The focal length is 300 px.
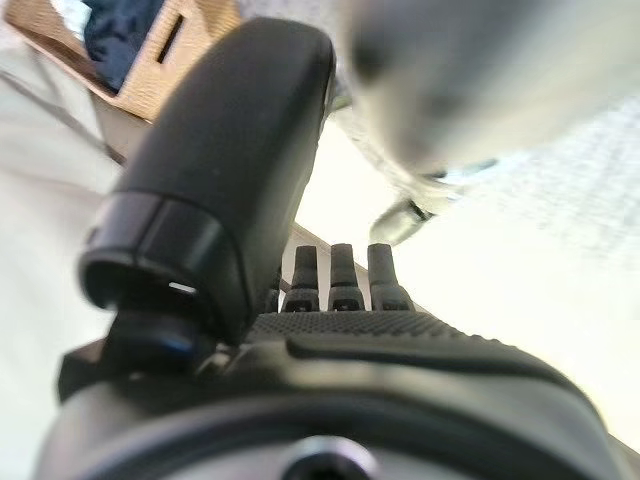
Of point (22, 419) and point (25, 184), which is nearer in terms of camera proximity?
point (22, 419)

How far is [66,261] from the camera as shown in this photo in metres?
0.365

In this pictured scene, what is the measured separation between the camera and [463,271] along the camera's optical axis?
59.8 centimetres

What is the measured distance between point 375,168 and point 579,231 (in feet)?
1.250

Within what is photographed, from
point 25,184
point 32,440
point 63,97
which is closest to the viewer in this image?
point 32,440

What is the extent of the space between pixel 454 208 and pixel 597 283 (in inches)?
10.76

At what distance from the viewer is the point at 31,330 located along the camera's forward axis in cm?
32.7

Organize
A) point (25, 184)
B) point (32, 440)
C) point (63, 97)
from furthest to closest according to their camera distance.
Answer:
point (63, 97) > point (25, 184) > point (32, 440)

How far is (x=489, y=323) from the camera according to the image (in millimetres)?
593

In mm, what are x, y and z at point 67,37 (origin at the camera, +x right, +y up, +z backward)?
(-547, 482, -718)

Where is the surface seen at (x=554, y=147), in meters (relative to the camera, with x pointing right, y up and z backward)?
(0.466, 0.163, -0.543)

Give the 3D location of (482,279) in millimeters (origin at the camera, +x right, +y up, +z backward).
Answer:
(363, -80, -589)

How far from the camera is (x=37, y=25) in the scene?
27.37 inches

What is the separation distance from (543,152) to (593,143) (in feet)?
0.257

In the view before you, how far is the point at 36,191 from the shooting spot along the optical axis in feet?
1.412

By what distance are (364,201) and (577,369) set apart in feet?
1.679

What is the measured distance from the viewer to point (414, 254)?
0.622 m

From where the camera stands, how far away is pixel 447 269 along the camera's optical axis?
23.86 inches

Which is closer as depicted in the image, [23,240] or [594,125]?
[23,240]

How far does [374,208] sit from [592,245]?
0.387 metres

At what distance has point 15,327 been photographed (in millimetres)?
327

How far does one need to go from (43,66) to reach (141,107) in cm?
25.4

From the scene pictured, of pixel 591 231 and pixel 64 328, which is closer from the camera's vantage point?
pixel 64 328
